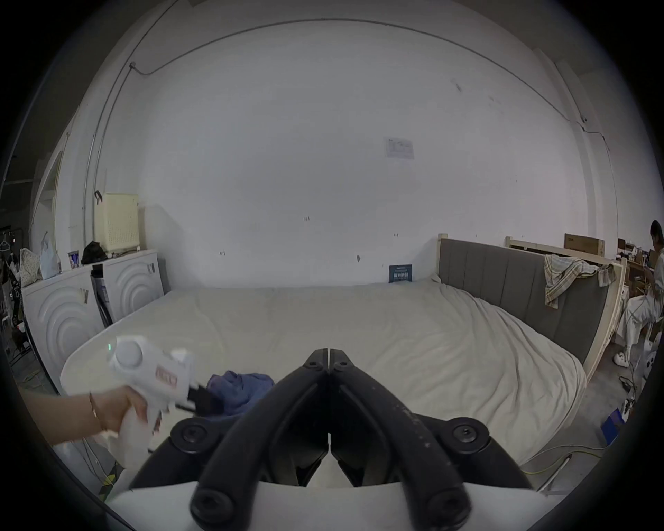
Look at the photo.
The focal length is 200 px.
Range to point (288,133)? 1145 mm
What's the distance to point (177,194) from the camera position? 1183 mm
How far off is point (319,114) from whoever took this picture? 1123 mm
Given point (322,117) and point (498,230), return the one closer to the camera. Point (322,117)
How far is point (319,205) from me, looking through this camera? 1252 mm
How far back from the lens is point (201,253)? 1282 mm
